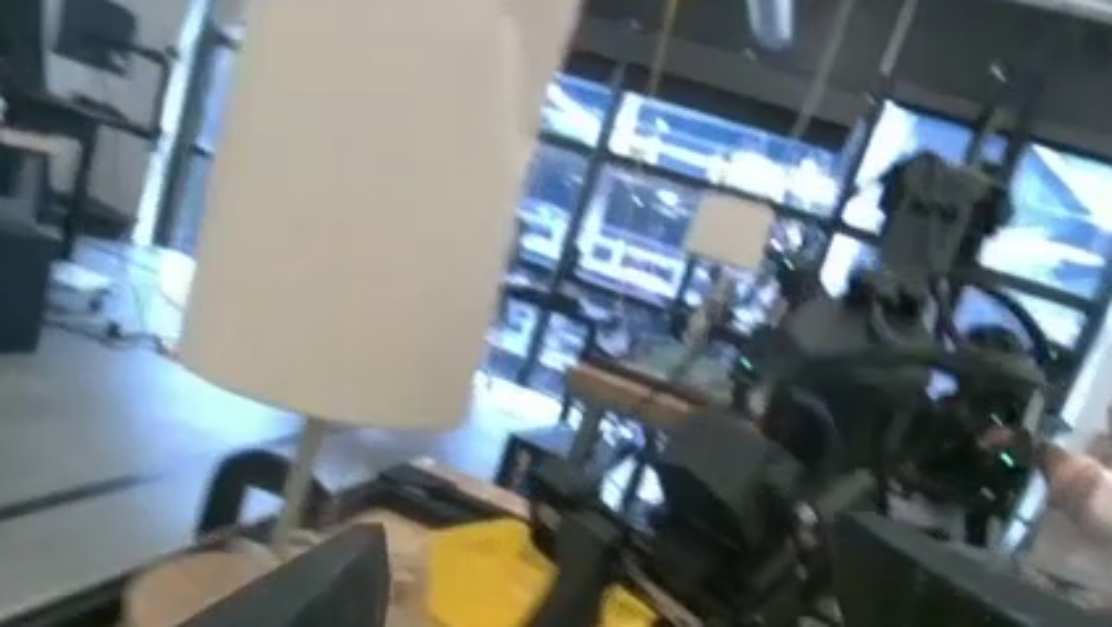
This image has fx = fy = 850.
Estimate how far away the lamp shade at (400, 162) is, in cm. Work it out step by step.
Actual size ≈ 13.9 cm
Opposite edges: (223, 127), (519, 186)
Size in pixels = √((519 - 223)² + (186 - 127)²) = 302 px
Distance = focal length × actual size / size in pixels = 850 × 13.9 / 302 = 39.1 cm
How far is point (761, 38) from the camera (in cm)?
419.8
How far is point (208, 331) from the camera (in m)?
0.393
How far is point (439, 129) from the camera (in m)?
0.378
